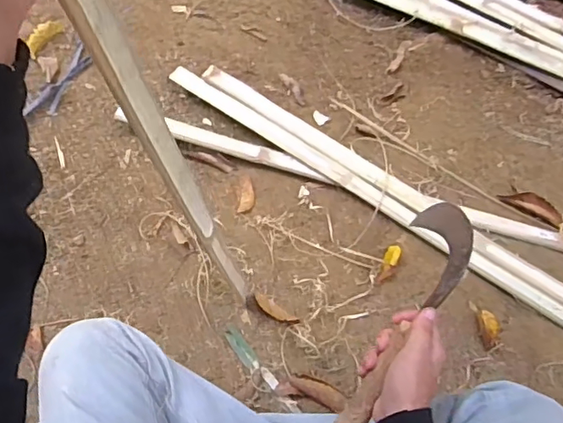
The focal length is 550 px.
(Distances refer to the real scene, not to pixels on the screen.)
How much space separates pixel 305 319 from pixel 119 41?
59.2 centimetres

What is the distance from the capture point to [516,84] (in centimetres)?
113.8

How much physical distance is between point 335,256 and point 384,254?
2.97 inches

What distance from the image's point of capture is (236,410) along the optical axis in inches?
23.89

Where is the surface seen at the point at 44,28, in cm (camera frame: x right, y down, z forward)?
(-45.4, -34.7, 104.3)

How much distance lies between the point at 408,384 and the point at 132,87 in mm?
381

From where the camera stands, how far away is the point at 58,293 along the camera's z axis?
2.633ft

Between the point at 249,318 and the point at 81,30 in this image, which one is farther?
the point at 249,318

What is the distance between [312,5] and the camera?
4.020 feet

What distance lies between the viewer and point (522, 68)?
1.13 m

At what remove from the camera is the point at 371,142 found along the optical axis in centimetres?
97.7

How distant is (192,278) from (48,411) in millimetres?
348

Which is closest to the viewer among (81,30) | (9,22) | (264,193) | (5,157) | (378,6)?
(9,22)

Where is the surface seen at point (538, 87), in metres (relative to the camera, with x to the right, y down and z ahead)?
(0.486, -0.231, 1.126)

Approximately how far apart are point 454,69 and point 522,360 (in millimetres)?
608

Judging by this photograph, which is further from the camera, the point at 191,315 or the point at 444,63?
the point at 444,63

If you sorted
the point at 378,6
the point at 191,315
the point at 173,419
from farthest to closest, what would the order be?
the point at 378,6 → the point at 191,315 → the point at 173,419

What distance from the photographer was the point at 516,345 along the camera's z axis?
817 millimetres

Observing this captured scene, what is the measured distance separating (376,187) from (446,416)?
41.0cm

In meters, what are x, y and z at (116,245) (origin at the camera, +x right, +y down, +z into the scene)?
(-0.267, 0.055, 0.859)

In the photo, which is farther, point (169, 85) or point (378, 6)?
point (378, 6)

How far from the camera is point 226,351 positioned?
78.3 centimetres

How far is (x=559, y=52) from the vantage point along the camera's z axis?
3.693 ft
